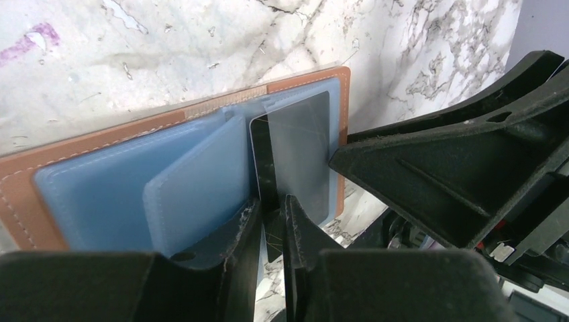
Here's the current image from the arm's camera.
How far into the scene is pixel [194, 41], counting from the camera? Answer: ~10.7 centimeters
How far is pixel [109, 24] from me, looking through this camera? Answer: ~8.7 centimeters
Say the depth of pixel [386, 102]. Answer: ~22.2 centimeters
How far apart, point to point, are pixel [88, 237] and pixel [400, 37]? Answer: ~21.8 centimeters
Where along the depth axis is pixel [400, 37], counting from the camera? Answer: ~20.7 centimeters
